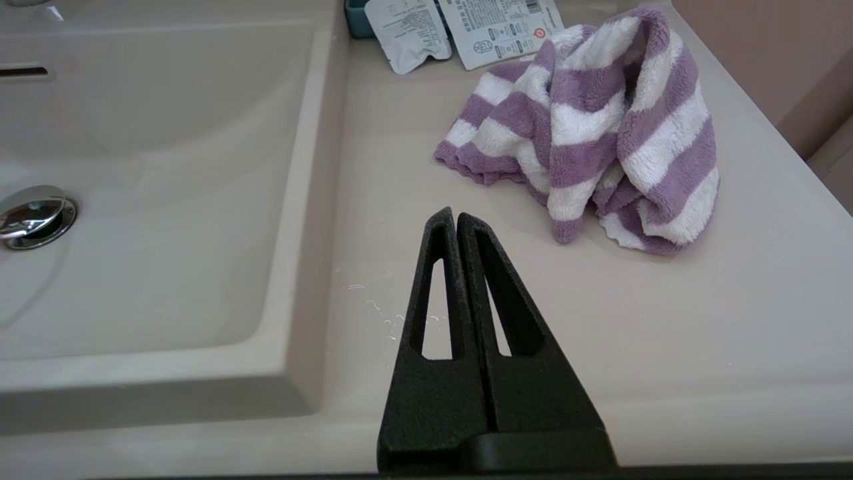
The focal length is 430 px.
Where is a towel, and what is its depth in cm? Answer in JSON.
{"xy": [586, 127], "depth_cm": 26.4}
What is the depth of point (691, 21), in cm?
50.9
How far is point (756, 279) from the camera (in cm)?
27.6
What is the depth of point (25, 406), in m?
0.22
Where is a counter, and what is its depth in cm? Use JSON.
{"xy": [666, 334], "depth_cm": 25.8}
